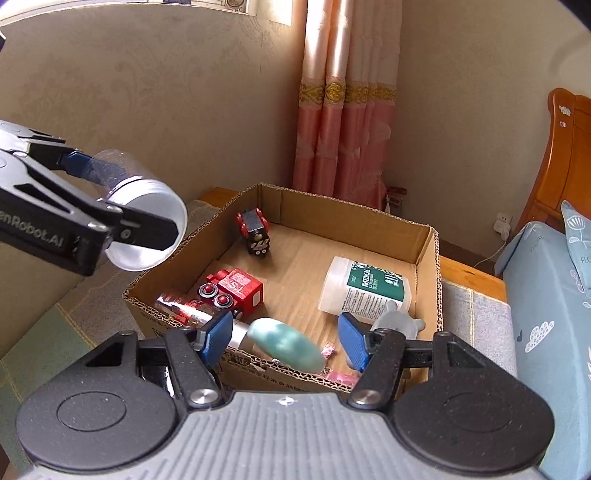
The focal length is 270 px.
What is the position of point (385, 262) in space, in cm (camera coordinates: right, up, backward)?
(13.6, -1.3, -35.7)

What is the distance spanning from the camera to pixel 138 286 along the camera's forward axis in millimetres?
217

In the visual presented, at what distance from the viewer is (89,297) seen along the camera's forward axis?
0.290 meters

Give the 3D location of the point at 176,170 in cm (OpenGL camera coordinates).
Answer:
(-18.6, 14.2, -43.2)

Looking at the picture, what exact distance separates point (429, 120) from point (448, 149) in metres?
0.160

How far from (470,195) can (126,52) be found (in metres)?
1.384

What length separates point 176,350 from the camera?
7.7 cm

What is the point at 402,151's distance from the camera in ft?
3.804

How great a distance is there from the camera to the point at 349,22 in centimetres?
44.8

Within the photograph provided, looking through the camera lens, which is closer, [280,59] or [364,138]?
[280,59]

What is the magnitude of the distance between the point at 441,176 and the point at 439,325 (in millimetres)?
1191

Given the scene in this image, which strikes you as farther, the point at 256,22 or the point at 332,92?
the point at 332,92

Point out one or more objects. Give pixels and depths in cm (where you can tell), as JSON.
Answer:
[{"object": "green label", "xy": [364, 288], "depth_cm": 24.1}, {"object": "open brown cardboard box", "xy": [429, 259]}, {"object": "red toy train block", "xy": [236, 292], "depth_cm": 25.8}]

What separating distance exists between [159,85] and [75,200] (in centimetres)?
35.0

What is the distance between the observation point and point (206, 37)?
0.347 m

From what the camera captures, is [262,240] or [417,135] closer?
[262,240]

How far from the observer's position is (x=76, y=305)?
0.909 feet

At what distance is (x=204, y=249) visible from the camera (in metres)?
0.302
